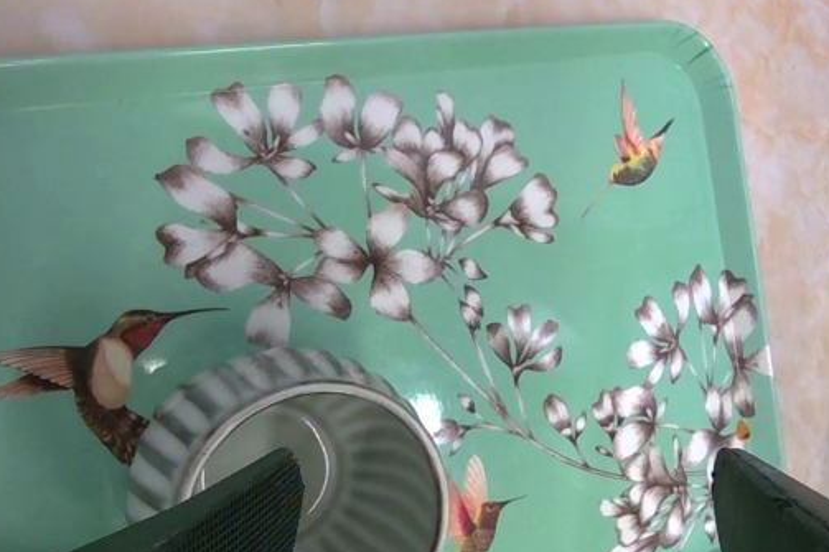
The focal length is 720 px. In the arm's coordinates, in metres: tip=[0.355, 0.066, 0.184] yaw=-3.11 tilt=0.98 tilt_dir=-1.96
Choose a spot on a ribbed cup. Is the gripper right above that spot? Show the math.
Ribbed cup: at (325, 493)
Where the gripper would land: (299, 421)
Offset right in the picture ~ 0.010 m
Offset up in the picture ~ -0.029 m
Picture right, in the arm's axes = (cos(yaw), sin(yaw)) = (cos(-3.11), sin(-3.11)) = (-1.000, -0.032)
Picture up, in the arm's axes = (-sin(yaw), cos(yaw)) = (0.032, -1.000)
Move = offset right * picture right + offset up * picture up = 0.010 * (-1.000, -0.032) + (-0.029) * (0.032, -1.000) = (-0.011, 0.029) m
Target = tip + move = (0.355, 0.066) + (-0.011, 0.029) = (0.344, 0.095) m
Length of the move = sqrt((-0.011)**2 + 0.029**2) = 0.031 m
Lined up (within 0.02 m)? 0.031 >= 0.02, so no
